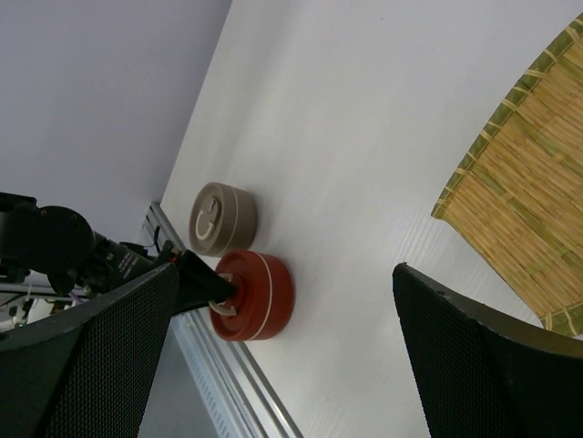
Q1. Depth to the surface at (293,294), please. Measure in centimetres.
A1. 45.8

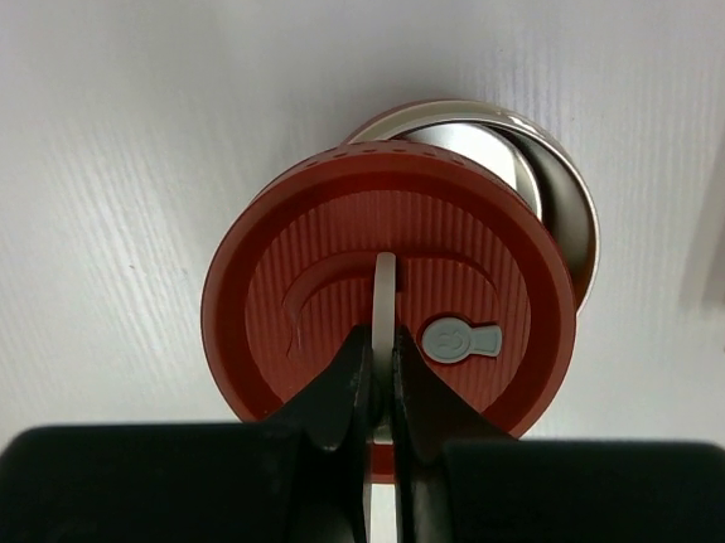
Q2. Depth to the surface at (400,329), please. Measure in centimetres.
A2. 13.6

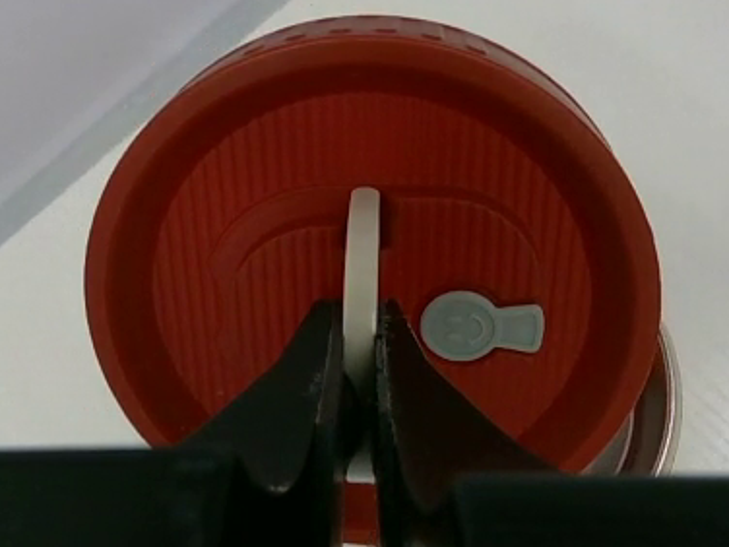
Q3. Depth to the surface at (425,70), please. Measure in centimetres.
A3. 13.0

